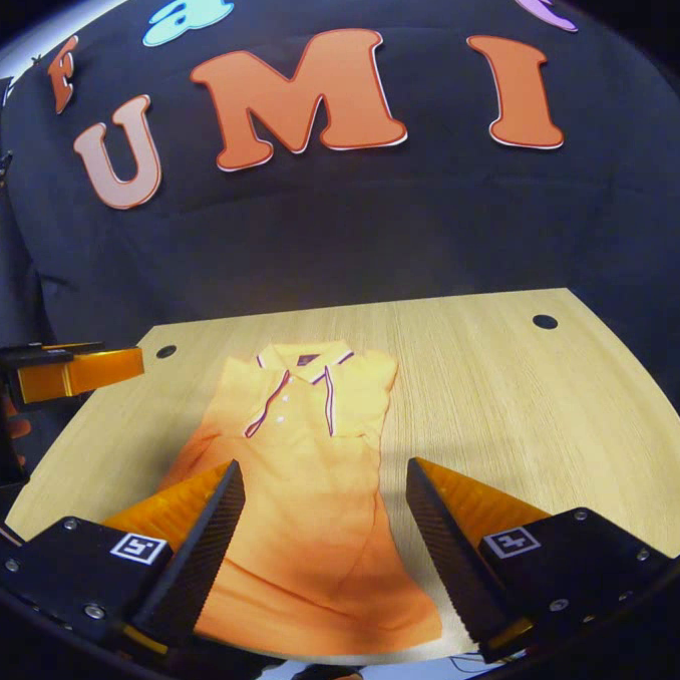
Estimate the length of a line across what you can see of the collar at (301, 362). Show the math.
True size ≈ 15.3 cm
Edge pixels: (259, 365), (344, 360)
Size in the image = sqrt((344 - 259)^2 + (365 - 360)^2) = 85 px
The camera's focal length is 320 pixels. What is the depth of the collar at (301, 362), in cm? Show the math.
Depth = focal length * true size / size in the image = 320 * 15.3 / 85 = 57.6 cm
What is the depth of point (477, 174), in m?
0.468
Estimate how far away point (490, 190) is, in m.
0.483
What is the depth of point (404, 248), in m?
0.607
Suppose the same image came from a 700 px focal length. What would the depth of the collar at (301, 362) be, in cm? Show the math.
Depth = focal length * true size / size in the image = 700 * 15.3 / 85 = 126.0 cm
